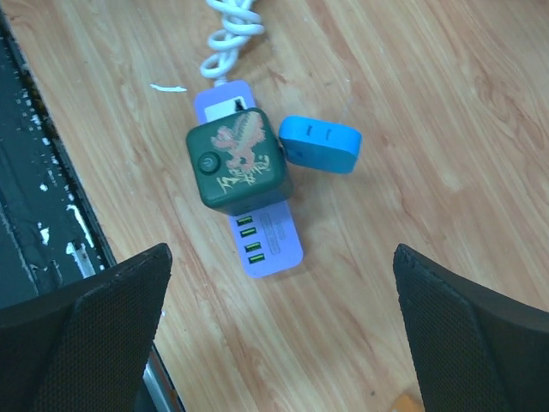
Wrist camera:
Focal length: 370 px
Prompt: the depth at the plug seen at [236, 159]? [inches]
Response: 9.3 in

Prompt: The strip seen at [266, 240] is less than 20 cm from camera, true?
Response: No

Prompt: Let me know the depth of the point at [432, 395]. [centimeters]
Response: 10.4 cm

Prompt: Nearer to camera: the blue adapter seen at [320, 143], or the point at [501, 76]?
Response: The blue adapter seen at [320, 143]

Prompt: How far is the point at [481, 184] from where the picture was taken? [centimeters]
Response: 30.5 cm

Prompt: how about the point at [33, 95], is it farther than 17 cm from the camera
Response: Yes

